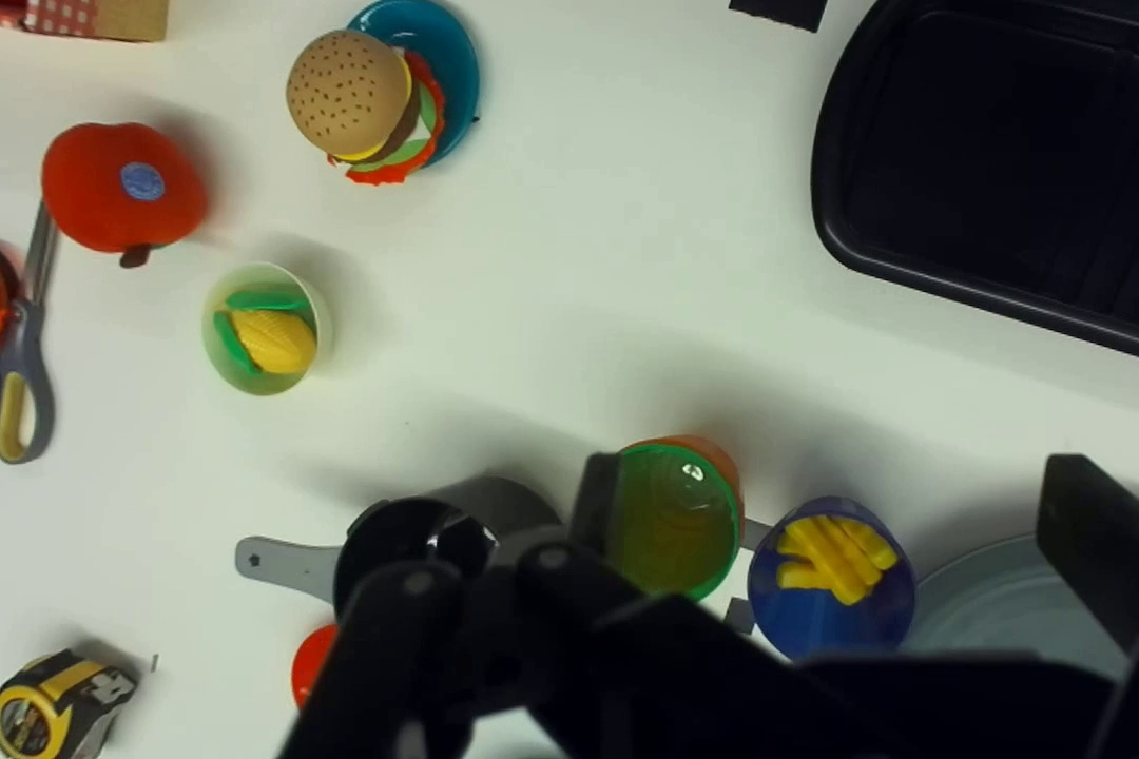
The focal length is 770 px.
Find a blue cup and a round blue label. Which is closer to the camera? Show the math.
Blue cup: pixel (808, 623), depth ≈ 39.4 cm
Round blue label: pixel (142, 182), depth ≈ 44.7 cm
Compare the depths: 39.4 < 44.7
Closer: blue cup
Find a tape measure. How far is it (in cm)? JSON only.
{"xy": [63, 699], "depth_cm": 52.1}
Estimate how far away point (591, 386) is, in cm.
45.3
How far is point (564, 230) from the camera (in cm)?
44.4
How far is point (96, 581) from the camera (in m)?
0.559
